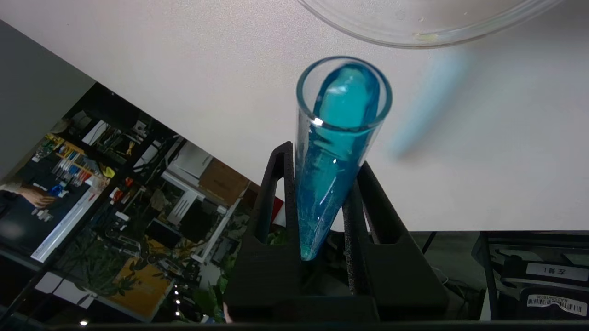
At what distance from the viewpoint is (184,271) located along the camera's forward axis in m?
2.759

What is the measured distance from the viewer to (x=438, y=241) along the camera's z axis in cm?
208.2

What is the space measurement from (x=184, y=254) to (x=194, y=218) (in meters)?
0.354

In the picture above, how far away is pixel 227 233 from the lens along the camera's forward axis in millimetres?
3012

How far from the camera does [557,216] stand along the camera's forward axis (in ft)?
0.605

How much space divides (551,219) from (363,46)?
16.8 cm

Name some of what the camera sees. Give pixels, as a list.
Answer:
- tube (338,138)

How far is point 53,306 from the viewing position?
8.772 feet

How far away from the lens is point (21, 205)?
2795mm

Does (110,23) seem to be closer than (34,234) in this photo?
Yes

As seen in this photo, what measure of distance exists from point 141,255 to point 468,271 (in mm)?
2638

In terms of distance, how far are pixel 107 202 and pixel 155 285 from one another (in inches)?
50.51

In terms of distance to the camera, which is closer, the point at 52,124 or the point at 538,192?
the point at 538,192

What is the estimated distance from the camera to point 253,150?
348mm

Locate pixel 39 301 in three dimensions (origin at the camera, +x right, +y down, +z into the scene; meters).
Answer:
(-2.262, 1.239, 2.639)

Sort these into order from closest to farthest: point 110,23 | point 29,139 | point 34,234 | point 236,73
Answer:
1. point 236,73
2. point 110,23
3. point 29,139
4. point 34,234

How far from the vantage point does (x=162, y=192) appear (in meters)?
2.695

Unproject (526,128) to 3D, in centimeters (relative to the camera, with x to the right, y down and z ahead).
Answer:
(11.4, -1.7, 14.3)
